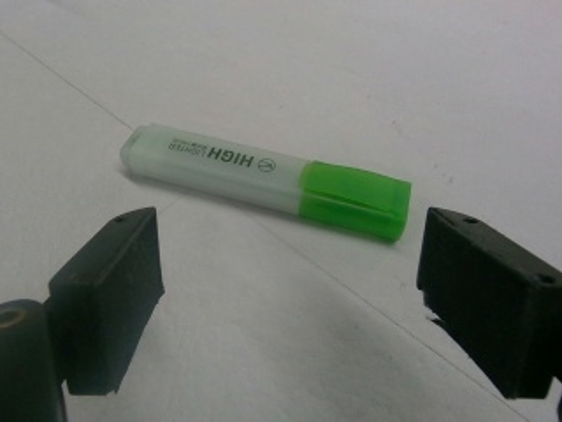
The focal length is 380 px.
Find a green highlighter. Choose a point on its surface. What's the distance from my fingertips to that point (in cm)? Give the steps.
Where the fingertips would meet: at (286, 232), depth ≈ 11.2 cm
Green highlighter: at (350, 197), depth ≈ 14.1 cm
Ahead = object depth - fingertip depth = 14.1 - 11.2 = 2.9 cm
Right of the fingertips ≈ 2.6 cm
Down from the fingertips ≈ -1.1 cm
Straight-line distance = √(ahead² + right² + down²) = √(2.9² + 2.6² + (-1.1)²) = 4.0 cm
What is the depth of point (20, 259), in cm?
14.8
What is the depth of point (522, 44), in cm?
22.0
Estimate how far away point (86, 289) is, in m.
0.064
